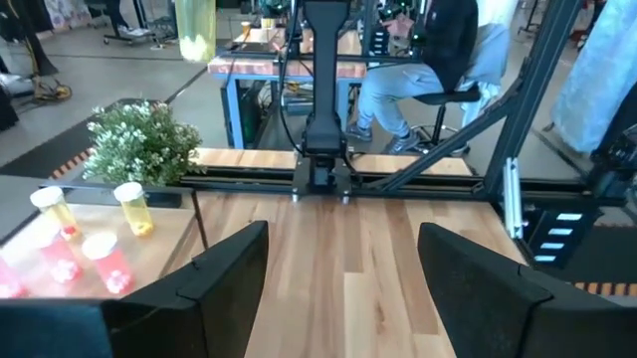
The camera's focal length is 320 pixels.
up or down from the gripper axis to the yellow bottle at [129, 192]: down
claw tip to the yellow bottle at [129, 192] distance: 335 mm
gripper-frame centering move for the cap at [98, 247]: 213 mm left and 99 mm down
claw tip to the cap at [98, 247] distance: 281 mm
